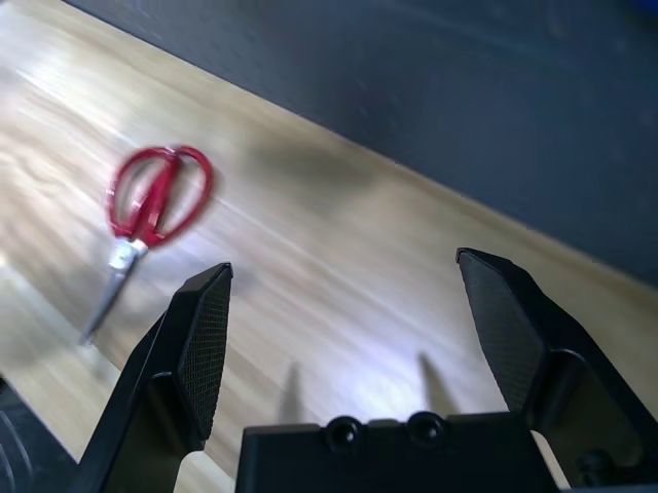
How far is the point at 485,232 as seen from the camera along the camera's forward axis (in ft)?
0.928

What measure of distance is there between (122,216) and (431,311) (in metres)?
0.250

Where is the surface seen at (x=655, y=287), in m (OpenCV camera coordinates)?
(0.208, 0.026, 0.251)

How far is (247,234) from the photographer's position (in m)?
0.306

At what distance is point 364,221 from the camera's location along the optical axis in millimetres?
298

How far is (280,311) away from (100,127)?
25.0 cm

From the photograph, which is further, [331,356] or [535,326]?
[331,356]

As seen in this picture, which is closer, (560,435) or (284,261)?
(560,435)

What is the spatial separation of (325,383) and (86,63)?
39.4 cm

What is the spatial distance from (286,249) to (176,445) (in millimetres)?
214

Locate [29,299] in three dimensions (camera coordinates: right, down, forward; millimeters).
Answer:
(-226, 41, 307)

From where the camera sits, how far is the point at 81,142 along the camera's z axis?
0.364 metres

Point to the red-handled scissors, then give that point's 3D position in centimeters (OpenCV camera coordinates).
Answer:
(159, 200), at (-12.9, -3.6, 31.9)

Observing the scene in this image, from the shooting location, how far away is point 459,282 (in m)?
0.271

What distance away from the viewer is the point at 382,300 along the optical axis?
0.897 ft

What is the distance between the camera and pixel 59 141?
368mm

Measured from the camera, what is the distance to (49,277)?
1.025 ft

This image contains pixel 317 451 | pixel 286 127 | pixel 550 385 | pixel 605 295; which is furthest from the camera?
pixel 286 127
